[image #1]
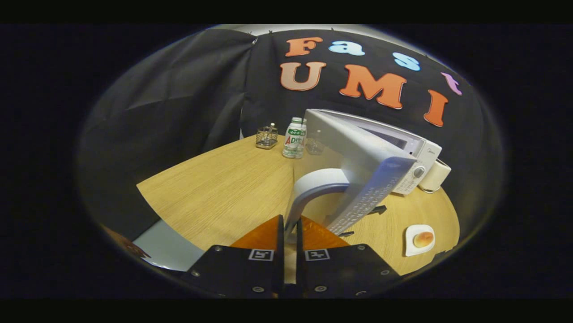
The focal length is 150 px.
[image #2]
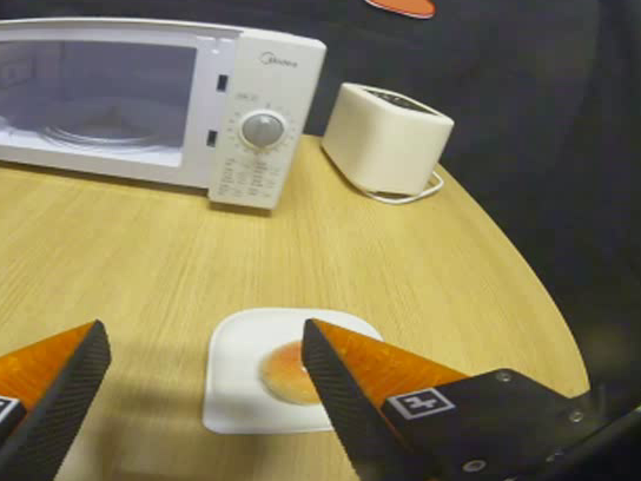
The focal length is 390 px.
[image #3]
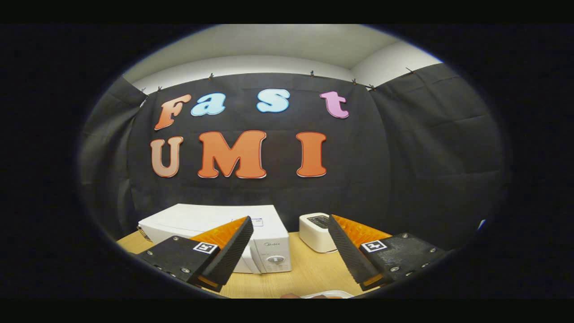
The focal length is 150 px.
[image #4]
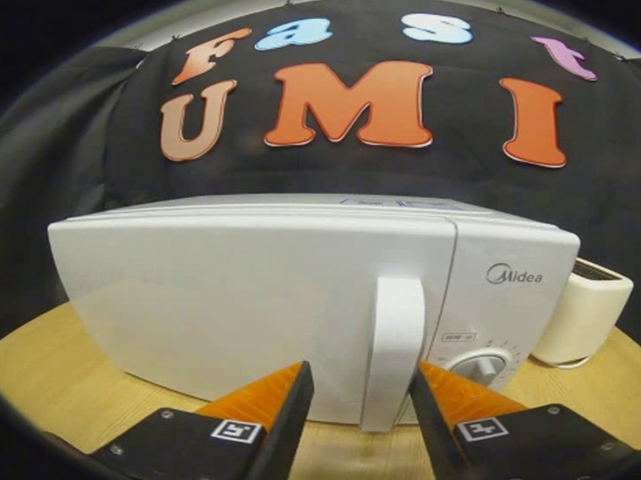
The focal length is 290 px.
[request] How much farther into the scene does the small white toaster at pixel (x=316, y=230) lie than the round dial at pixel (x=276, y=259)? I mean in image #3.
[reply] 17.1 centimeters
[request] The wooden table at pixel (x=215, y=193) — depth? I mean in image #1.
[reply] 34.3 centimeters
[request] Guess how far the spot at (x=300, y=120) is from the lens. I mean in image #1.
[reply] 52.8 centimeters
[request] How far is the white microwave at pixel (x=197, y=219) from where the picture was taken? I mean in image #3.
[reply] 35.0 centimeters
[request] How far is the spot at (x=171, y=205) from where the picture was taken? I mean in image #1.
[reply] 26.9 centimeters
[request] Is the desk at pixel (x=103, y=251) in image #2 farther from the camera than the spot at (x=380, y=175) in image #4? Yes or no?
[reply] no
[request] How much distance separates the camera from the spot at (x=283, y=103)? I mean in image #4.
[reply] 62.5 centimeters
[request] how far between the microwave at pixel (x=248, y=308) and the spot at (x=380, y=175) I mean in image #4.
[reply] 52.4 centimeters
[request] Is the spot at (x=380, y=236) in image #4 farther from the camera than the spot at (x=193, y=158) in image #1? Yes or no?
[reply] no
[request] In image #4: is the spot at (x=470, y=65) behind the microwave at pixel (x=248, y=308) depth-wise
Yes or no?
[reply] yes
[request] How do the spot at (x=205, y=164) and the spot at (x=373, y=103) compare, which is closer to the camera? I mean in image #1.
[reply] the spot at (x=205, y=164)
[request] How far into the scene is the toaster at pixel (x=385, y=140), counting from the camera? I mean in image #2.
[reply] 49.4 centimeters
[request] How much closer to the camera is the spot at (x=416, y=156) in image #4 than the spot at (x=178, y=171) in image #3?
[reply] 10.1 centimeters
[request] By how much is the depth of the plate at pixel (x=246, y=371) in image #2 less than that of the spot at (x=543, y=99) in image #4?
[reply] 16.9 centimeters
